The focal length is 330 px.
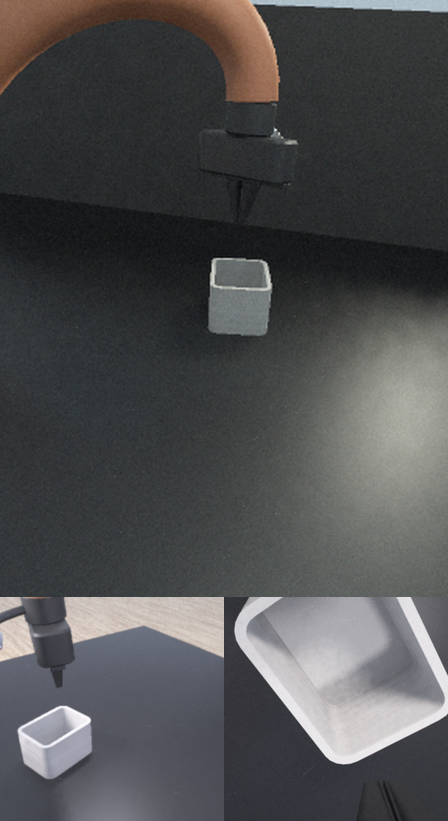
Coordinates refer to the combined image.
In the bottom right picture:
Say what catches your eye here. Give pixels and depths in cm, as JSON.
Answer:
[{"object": "bin", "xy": [347, 667], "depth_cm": 27.0}]

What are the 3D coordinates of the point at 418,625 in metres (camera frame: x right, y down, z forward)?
(0.044, -0.045, 0.185)

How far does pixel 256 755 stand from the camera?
30.8 cm

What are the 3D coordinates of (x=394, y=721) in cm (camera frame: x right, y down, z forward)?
(3.9, 0.8, 22.9)

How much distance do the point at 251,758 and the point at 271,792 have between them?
4.6 centimetres

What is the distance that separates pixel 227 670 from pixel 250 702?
1.34 inches

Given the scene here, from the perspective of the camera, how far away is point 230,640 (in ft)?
0.82

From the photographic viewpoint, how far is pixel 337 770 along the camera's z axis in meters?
0.33

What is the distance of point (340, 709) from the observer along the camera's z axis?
278mm

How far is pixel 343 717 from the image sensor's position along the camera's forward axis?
26.6 cm

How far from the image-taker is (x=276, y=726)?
29.4 cm

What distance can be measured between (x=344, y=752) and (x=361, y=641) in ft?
0.29

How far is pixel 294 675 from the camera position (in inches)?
9.13

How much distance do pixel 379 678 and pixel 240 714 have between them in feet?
0.40

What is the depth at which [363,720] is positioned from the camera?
0.25 metres
